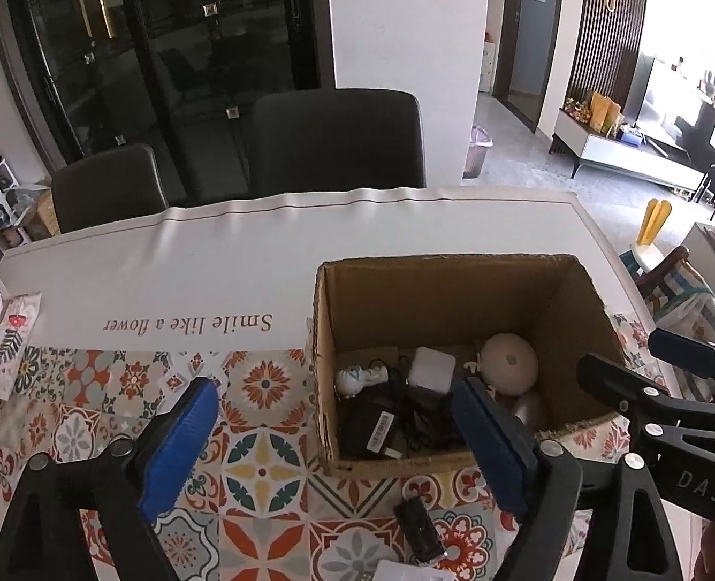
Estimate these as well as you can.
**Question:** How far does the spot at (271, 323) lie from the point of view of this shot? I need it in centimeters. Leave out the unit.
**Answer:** 39.0

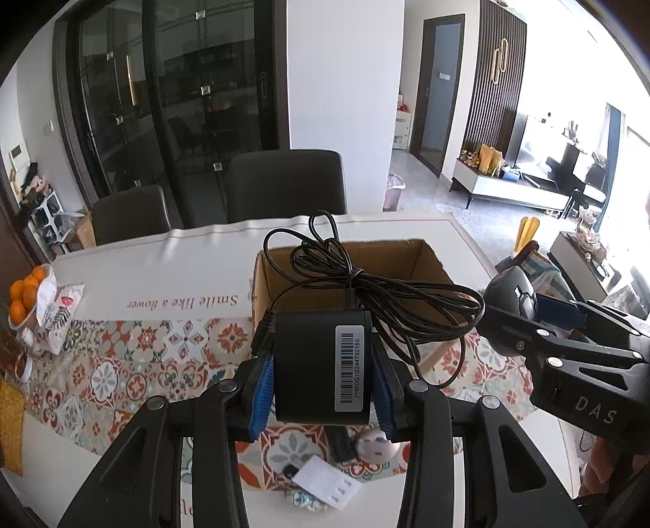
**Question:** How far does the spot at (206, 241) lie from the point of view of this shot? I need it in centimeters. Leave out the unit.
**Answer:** 56.9

